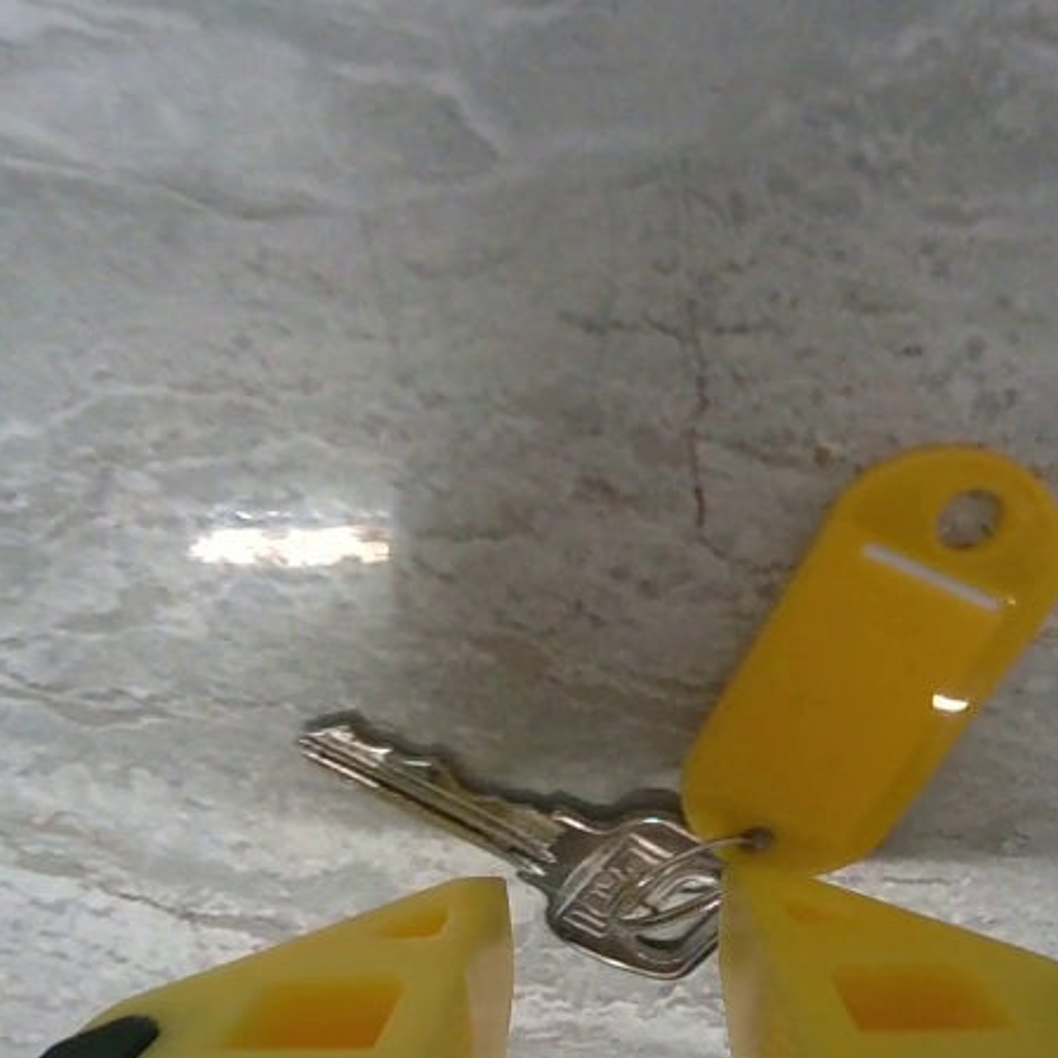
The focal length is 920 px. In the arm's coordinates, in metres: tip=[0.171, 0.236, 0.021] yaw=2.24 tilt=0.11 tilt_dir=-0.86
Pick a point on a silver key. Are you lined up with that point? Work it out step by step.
Silver key: at (460, 802)
Where the gripper would land: (622, 850)
Gap right in the image ≈ -0.018 m
Gap up in the image ≈ 0.006 m
Image right, in the arm's axes = (cos(yaw), sin(yaw)) = (cos(2.24), sin(2.24)) = (-0.620, 0.784)
Image up, in the arm's axes = (-sin(yaw), cos(yaw)) = (-0.784, -0.620)
Move = gap right × image right + gap up × image up = -0.018 × (-0.620, 0.784) + 0.006 × (-0.784, -0.620) = (0.006, -0.018) m
Goal = tip + move = (0.171, 0.236) + (0.006, -0.018) = (0.177, 0.218) m
Distance to move = √(0.006² + (-0.018)²) = 0.019 m
Lined up (within 0.02 m)? 0.019 < 0.02, so yes
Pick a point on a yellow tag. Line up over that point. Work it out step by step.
Yellow tag: at (884, 649)
Where the gripper would land: (622, 850)
Gap right in the image ≈ 0.025 m
Gap up in the image ≈ 0.029 m
Image right, in the arm's axes = (cos(yaw), sin(yaw)) = (cos(2.24), sin(2.24)) = (-0.620, 0.784)
Image up, in the arm's axes = (-sin(yaw), cos(yaw)) = (-0.784, -0.620)
Move = gap right × image right + gap up × image up = 0.025 × (-0.620, 0.784) + 0.029 × (-0.784, -0.620) = (-0.038, 0.002) m
Goal = tip + move = (0.171, 0.236) + (-0.038, 0.002) = (0.133, 0.238) m
Distance to move = √((-0.038)² + 0.002²) = 0.038 m
Lined up to begin with (within 0.02 m)? 0.038 ≥ 0.02, so no
